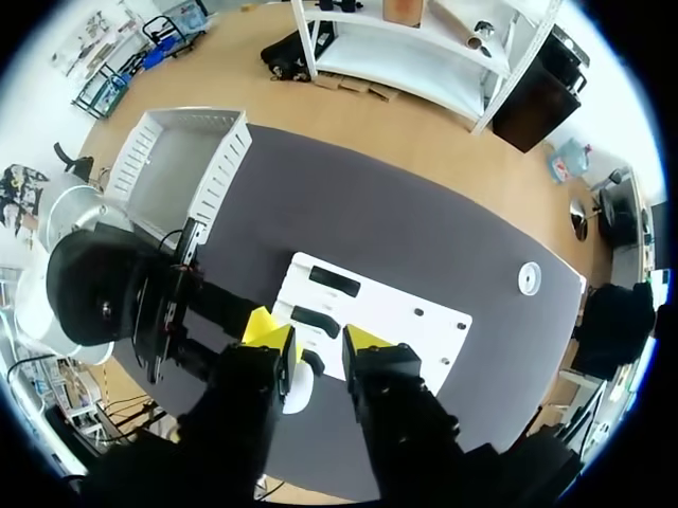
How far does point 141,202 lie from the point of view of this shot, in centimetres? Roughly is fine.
38 centimetres

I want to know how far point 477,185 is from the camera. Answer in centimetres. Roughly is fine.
106 centimetres

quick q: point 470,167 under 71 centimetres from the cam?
No

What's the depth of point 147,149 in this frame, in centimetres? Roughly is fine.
39 centimetres

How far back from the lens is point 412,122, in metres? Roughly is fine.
1.15 metres

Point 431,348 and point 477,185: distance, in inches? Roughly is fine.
47 inches

